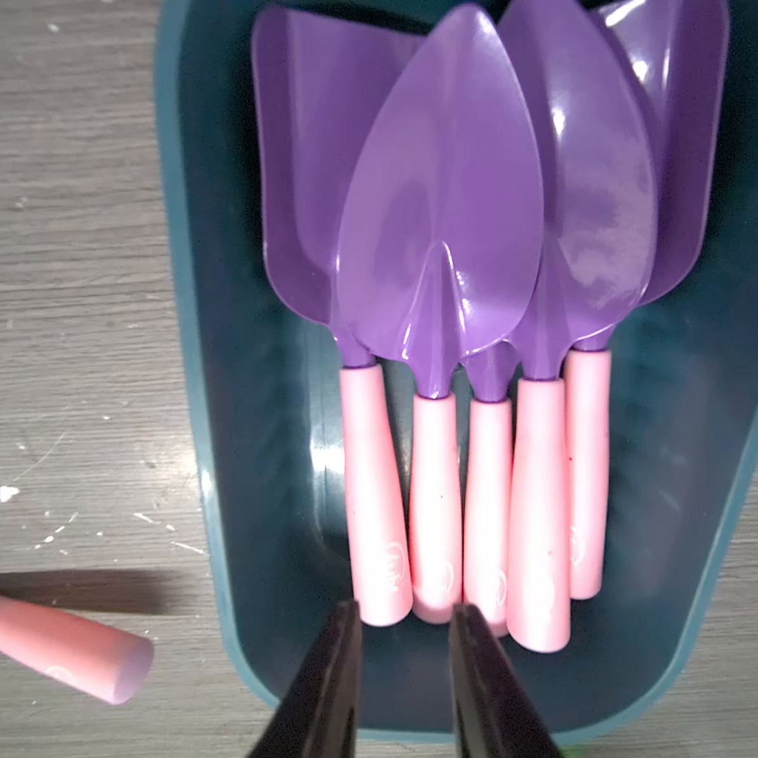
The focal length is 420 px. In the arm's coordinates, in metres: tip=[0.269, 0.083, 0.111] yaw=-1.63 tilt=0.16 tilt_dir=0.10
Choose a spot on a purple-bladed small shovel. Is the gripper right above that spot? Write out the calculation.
Purple-bladed small shovel: at (442, 211)
Spot straight below the gripper: (421, 453)
Offset right in the image ≈ 0.006 m
Offset up in the image ≈ 0.085 m
Image right, in the arm's axes = (cos(yaw), sin(yaw)) = (cos(-1.63), sin(-1.63)) = (-0.059, -0.998)
Image up, in the arm's axes = (-sin(yaw), cos(yaw)) = (0.998, -0.059)
Move = offset right × image right + offset up × image up = 0.006 × (-0.059, -0.998) + 0.085 × (0.998, -0.059) = (0.084, -0.011) m
Target = tip + move = (0.269, 0.083) + (0.084, -0.011) = (0.353, 0.072) m
Length of the move = √(0.084² + (-0.011)²) = 0.085 m
Lined up (within 0.02 m)? 0.085 ≥ 0.02, so no
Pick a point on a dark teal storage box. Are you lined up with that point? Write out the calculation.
Dark teal storage box: at (703, 348)
Spot straight below the gripper: (421, 453)
Offset right in the image ≈ 0.097 m
Offset up in the image ≈ 0.045 m
Image right, in the arm's axes = (cos(yaw), sin(yaw)) = (cos(-1.63), sin(-1.63)) = (-0.059, -0.998)
Image up, in the arm's axes = (-sin(yaw), cos(yaw)) = (0.998, -0.059)
Move = offset right × image right + offset up × image up = 0.097 × (-0.059, -0.998) + 0.045 × (0.998, -0.059) = (0.039, -0.099) m
Target = tip + move = (0.269, 0.083) + (0.039, -0.099) = (0.308, -0.016) m
Length of the move = √(0.039² + (-0.099)²) = 0.106 m
Lined up (within 0.02 m)? 0.106 ≥ 0.02, so no
